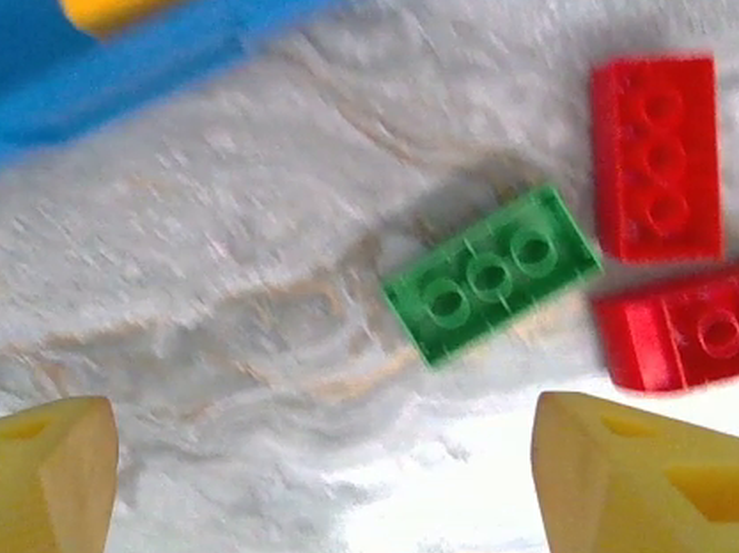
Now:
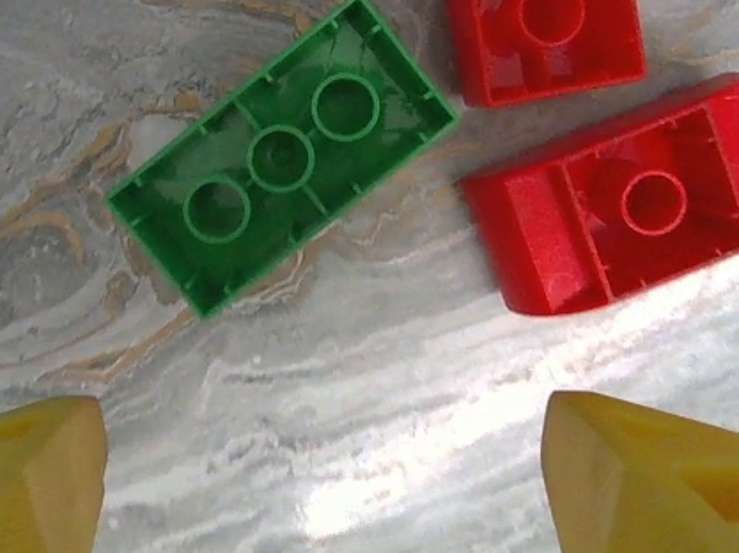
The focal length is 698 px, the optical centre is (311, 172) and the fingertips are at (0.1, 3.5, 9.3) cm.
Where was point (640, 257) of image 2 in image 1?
[706, 364]
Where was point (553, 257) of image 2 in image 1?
[651, 358]
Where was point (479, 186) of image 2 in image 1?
[604, 305]
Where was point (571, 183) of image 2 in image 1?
[667, 312]
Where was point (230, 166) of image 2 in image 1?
[455, 278]
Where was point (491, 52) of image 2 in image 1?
[626, 227]
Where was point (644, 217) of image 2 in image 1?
[712, 341]
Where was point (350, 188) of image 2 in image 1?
[525, 298]
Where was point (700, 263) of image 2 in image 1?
out of view
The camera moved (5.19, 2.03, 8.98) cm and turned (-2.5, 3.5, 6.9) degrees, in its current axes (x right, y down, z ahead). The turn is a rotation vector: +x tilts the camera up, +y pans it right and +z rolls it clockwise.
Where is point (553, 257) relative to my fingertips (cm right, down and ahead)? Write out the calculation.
Same point in image 1: (651, 358)
Lens distortion: too large to triangulate
Depth ≈ 14.0 cm
Right of the camera = (x − centre x) × depth / focal length = (553 − 311) × 14.0 / 698 = 4.9 cm
Down from the camera = (y − centre y) × depth / focal length = (257 − 172) × 14.0 / 698 = 1.7 cm
From the fingertips = (right, down, depth) − fingertips = (4.9, 1.7, 14.0) − (0.1, 3.5, 9.3) = (4.8, -1.8, 4.7) cm
Between the fingers? no
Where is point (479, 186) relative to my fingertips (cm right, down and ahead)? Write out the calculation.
Same point in image 1: (604, 305)
Lens distortion: small
Without the rotation = (604, 305) rotated by (2.5, -3.5, -6.9) degrees = (565, 239)
Disparity in x = 565 − 479 = 86 px
Pixels from centre = 565 − 311 = 254 px
Depth = (focal length × move right − pixels from centre × move ahead) / disparity = (698 × 5.19 − 254 × 8.98) / 86 = (3622.62 − 2280.92) / 86 = 1341.7 / 86 = 15.6 cm
Right of the camera = (x − centre x) × depth / focal length = (479 − 311) × 15.6 / 698 = 3.8 cm
Down from the camera = (y − centre y) × depth / focal length = (186 − 172) × 15.6 / 698 = 0.3 cm
From the fingertips = (right, down, depth) − fingertips = (3.8, 0.3, 15.6) − (0.1, 3.5, 9.3) = (3.7, -3.2, 6.3) cm
Between the fingers? no
